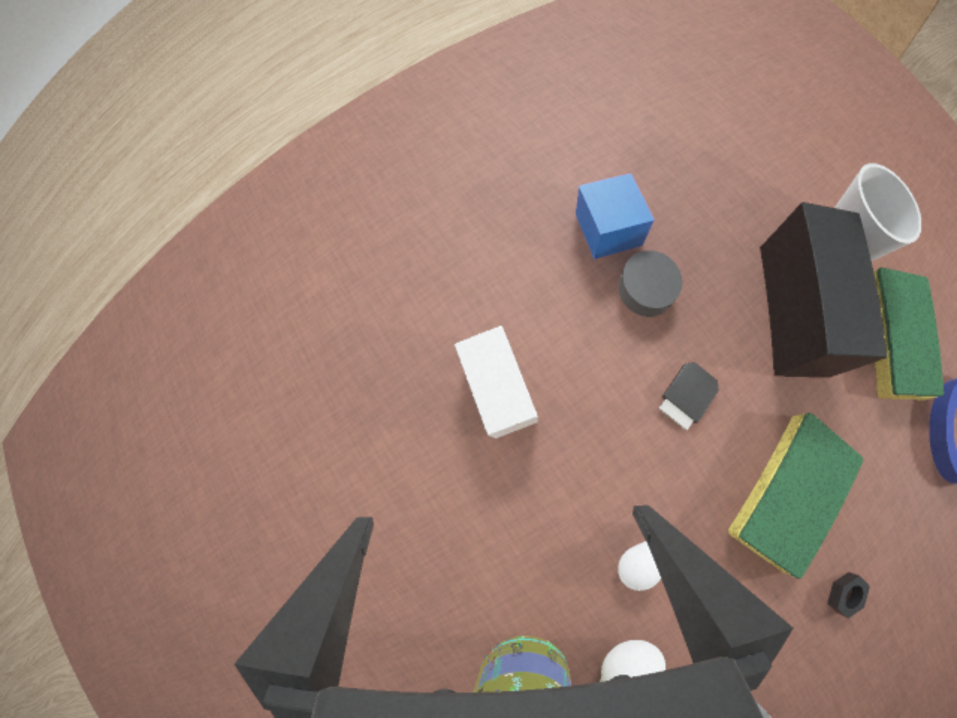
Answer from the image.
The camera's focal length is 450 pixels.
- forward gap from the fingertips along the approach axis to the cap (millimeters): 184
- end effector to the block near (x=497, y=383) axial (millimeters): 137
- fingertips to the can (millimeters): 160
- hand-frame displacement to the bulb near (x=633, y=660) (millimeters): right 94 / down 165 / forward 42
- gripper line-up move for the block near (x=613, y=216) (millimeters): right 91 / up 102
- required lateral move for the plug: right
